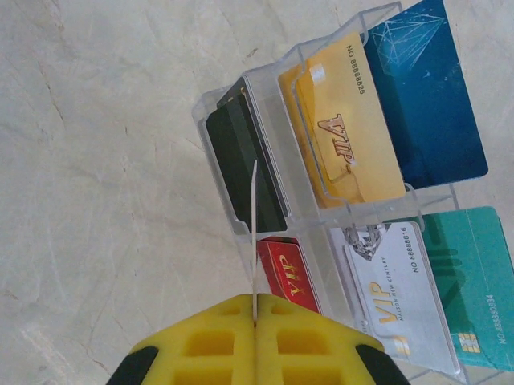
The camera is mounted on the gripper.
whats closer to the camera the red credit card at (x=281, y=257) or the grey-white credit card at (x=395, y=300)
The grey-white credit card is closest.
